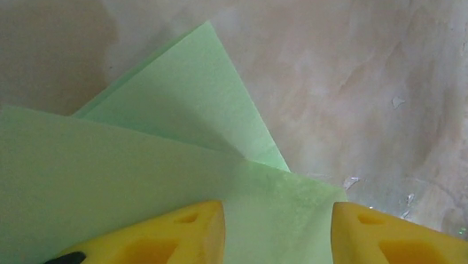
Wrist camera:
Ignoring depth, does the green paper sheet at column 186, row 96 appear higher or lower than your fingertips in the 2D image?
In the 2D image, the green paper sheet at column 186, row 96 appears higher than the fingertips.
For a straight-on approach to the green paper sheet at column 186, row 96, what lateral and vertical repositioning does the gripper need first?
Roughly 0.9 inches left and 1.3 inches up.
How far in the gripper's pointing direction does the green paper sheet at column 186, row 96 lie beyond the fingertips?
About 0.3 inches along the axis.
